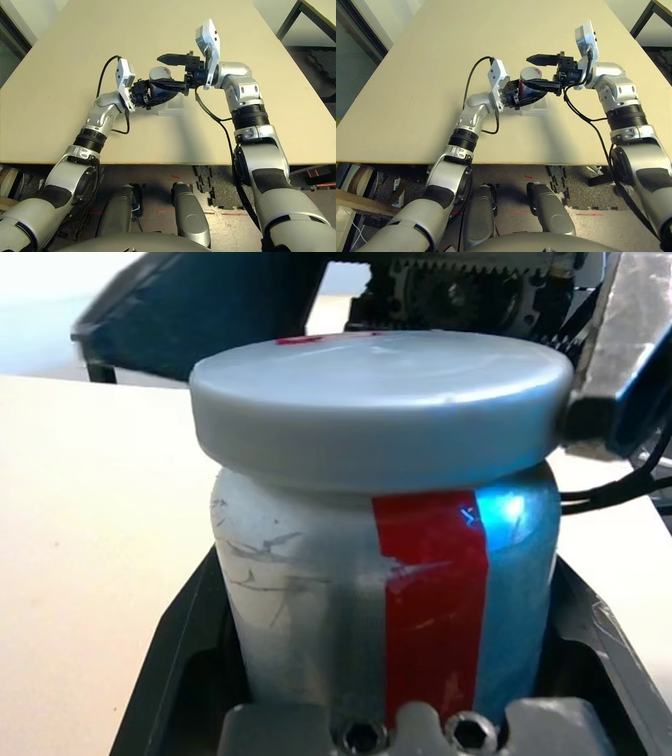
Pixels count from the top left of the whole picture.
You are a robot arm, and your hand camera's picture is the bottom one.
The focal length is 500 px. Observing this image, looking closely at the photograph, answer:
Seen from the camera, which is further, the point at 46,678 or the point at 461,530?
the point at 46,678

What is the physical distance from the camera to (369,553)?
0.074 metres

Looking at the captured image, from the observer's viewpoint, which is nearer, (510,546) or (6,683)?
(510,546)

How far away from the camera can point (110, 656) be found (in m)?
0.253

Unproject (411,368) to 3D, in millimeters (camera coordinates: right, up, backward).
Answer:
(13, 23, -84)

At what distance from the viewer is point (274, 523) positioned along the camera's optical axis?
0.257 feet

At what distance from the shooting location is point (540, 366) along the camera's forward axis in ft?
0.268

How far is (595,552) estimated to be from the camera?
0.363 meters

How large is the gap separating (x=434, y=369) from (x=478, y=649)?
0.156 ft

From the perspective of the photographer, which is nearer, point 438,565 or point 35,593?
point 438,565

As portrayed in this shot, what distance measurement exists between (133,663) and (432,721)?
221mm

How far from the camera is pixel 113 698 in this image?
9.02 inches

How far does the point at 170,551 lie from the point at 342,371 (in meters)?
0.288

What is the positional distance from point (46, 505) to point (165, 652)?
1.179 ft

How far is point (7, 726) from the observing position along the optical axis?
0.215m

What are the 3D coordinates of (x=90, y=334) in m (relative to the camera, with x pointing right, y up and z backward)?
(-0.051, 0.035, -0.103)

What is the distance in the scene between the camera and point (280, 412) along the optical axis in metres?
0.071
